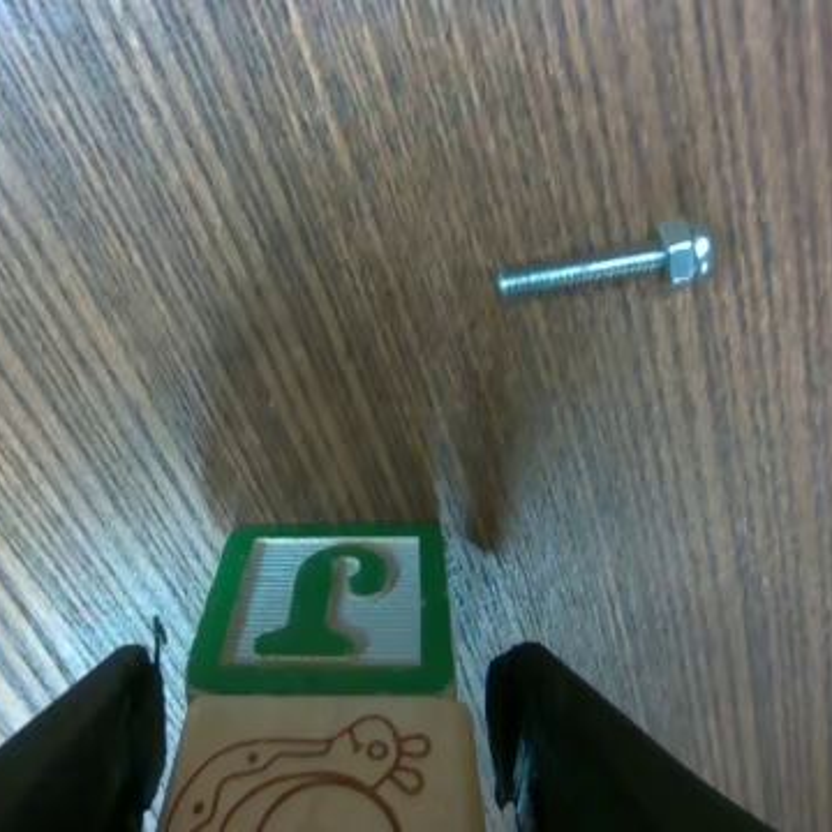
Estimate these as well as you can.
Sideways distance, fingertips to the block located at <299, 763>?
3 millimetres left.
